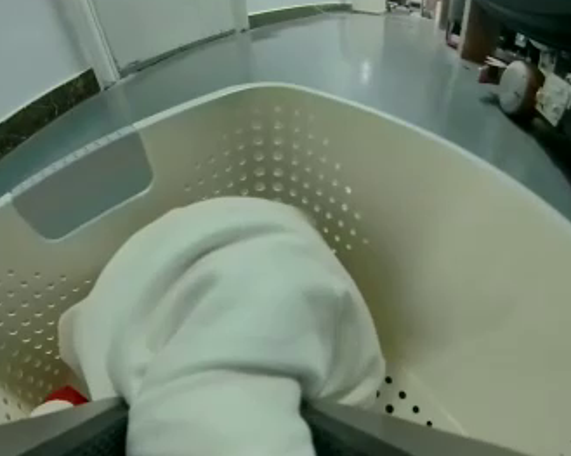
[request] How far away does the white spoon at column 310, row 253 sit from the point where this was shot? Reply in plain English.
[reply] I don't see a white spoon.
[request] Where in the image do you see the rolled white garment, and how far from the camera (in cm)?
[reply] column 221, row 358, 6.3 centimetres
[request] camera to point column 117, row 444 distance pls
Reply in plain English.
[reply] Its depth is about 4.9 centimetres.
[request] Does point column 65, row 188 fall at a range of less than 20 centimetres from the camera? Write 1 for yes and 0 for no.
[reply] 1
